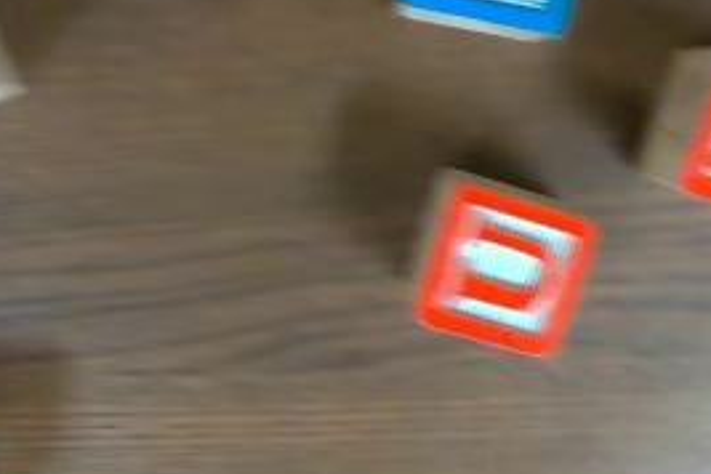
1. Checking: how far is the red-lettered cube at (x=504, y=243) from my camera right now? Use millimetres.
171 millimetres
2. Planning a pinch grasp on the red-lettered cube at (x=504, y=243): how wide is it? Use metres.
0.034 metres
